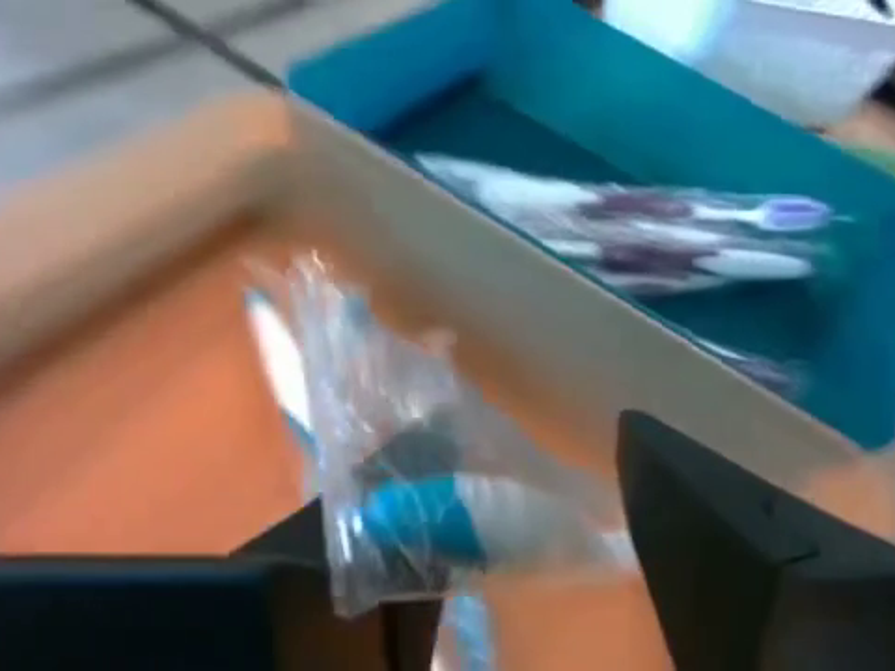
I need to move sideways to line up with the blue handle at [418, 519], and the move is 2 cm left.
